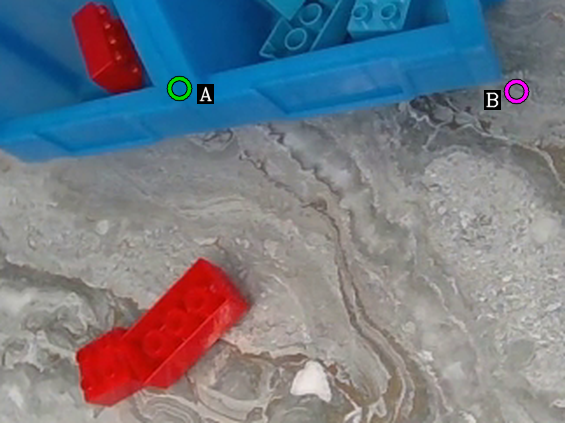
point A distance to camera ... 0.347 m
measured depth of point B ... 0.327 m
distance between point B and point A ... 0.166 m
